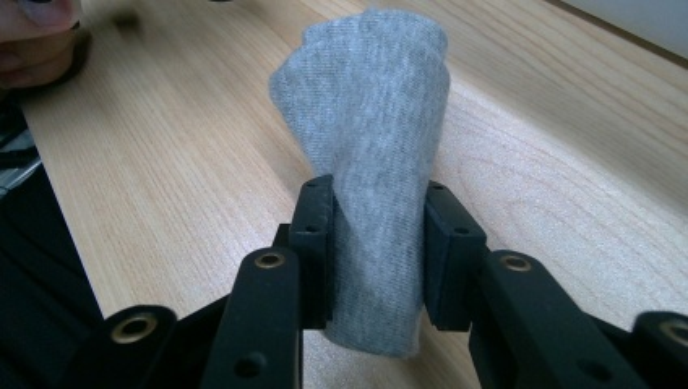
I want to know how far the grey sock at (369, 162) is from the camera.
A: 16 centimetres
B: 22 centimetres
C: 11 centimetres
D: 8 centimetres
=> D
I want to know how far the spot at pixel (528, 162) is from the camera.
A: 5 centimetres
B: 12 centimetres
=> B
I want to know how far the spot at pixel (482, 119) is from the camera.
A: 6 centimetres
B: 13 centimetres
=> B
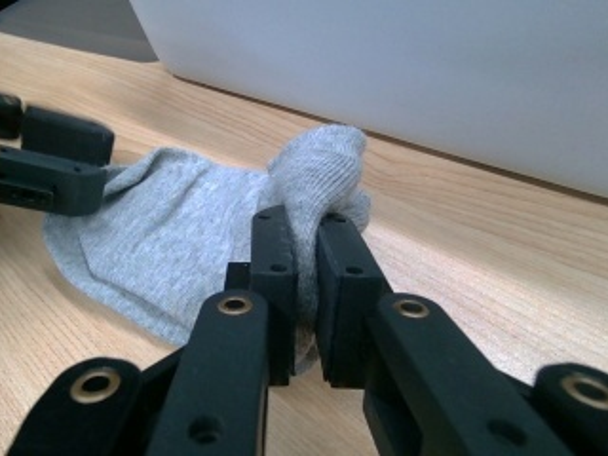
I want to know how far the spot at pixel (390, 230) is from the camera.
A: 16 centimetres
B: 25 centimetres
C: 11 centimetres
=> A
I want to know how far the grey sock at (187, 236) is from the camera.
A: 17 centimetres
B: 11 centimetres
C: 7 centimetres
D: 26 centimetres
=> A
I want to know how far the spot at pixel (531, 90) is from the camera.
A: 14 centimetres
B: 7 centimetres
=> A
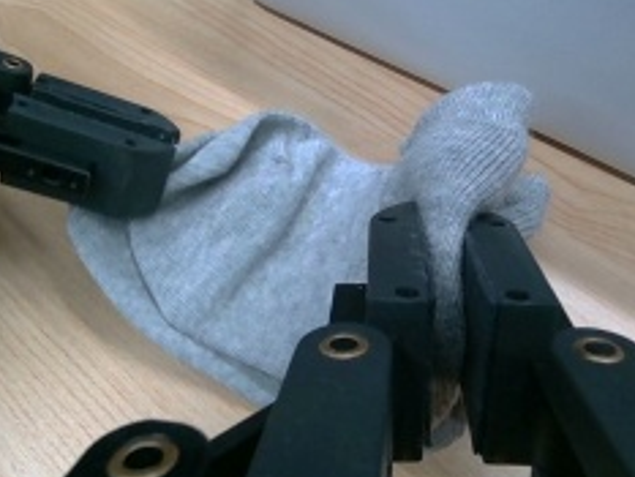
I want to know how far the sock at (249, 235) is from the camera.
A: 18 centimetres
B: 30 centimetres
=> A
I want to know how far the spot at pixel (385, 80) is from the camera.
A: 23 centimetres
B: 41 centimetres
=> A
I want to know how far the spot at pixel (584, 464) is from the camera.
A: 6 centimetres
B: 11 centimetres
=> A
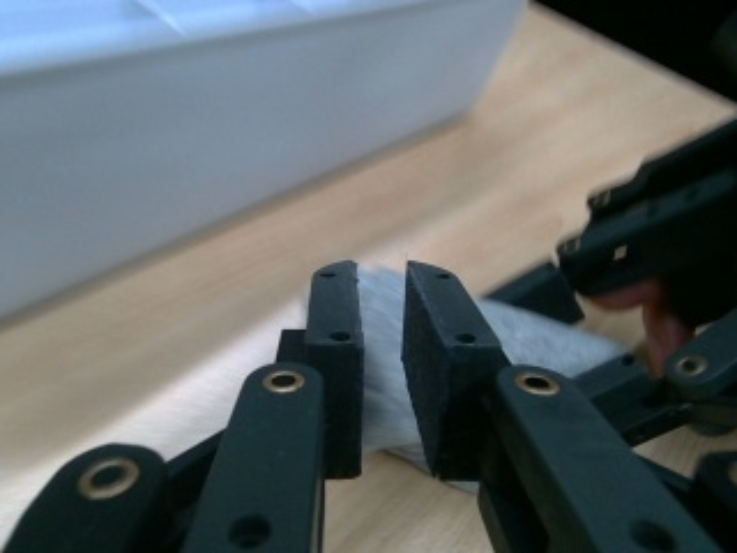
I want to know how far the pale grey cloth at (544, 339) is from the camera.
A: 13 centimetres
B: 24 centimetres
=> A
I want to know how far the spot at pixel (694, 240) is from the camera.
A: 9 centimetres
B: 15 centimetres
=> B
I want to know how far the spot at pixel (415, 125) is from the camera.
A: 46 centimetres
B: 13 centimetres
C: 88 centimetres
D: 24 centimetres
=> D
